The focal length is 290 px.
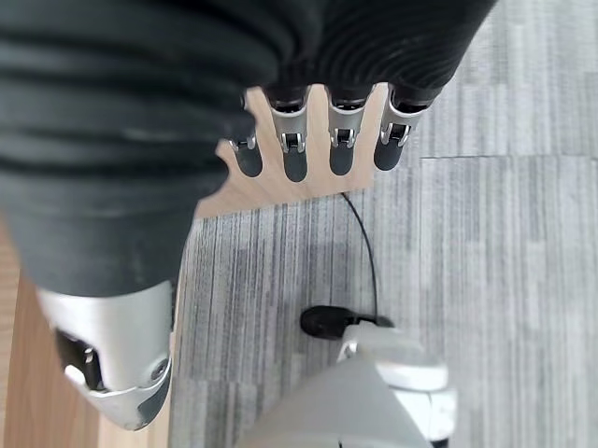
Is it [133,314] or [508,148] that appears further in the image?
[508,148]

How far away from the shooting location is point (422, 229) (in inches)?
23.58

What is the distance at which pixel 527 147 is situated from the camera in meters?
0.58

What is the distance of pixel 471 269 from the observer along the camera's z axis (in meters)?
0.58

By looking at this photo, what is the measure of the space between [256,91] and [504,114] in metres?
0.58

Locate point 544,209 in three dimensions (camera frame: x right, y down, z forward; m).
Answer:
(0.503, -0.054, 0.567)

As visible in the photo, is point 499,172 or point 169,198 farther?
point 499,172

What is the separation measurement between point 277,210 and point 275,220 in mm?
23

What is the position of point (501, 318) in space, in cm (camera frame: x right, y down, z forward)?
(41.5, 15.6, 56.3)

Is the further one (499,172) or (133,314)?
(499,172)

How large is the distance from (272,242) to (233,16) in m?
0.59

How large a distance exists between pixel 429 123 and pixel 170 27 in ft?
2.23

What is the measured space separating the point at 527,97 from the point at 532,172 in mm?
154

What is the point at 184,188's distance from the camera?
62 millimetres

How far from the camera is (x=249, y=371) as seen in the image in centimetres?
61.2

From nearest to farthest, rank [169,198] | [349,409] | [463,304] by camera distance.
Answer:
[169,198], [349,409], [463,304]

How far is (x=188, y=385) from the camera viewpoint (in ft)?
2.06

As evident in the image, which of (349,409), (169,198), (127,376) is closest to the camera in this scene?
(169,198)

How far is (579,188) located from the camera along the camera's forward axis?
22.02 inches

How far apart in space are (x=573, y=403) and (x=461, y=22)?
768 millimetres

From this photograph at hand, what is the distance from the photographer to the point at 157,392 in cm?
10.8

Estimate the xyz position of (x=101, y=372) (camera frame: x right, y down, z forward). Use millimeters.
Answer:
(-52, 38, 83)

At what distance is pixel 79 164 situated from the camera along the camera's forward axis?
49 millimetres
